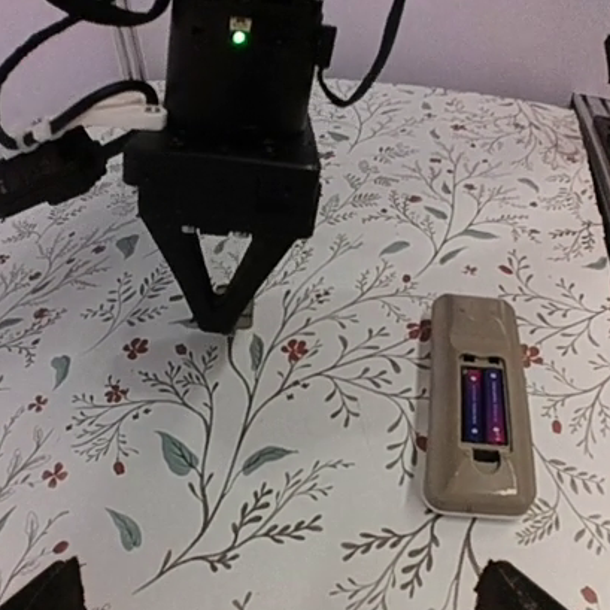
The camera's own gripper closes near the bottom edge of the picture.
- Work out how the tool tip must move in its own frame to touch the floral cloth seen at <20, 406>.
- left by 6.1 inches; down by 2.7 inches; forward by 6.5 inches
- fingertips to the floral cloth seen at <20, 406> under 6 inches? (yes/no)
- no
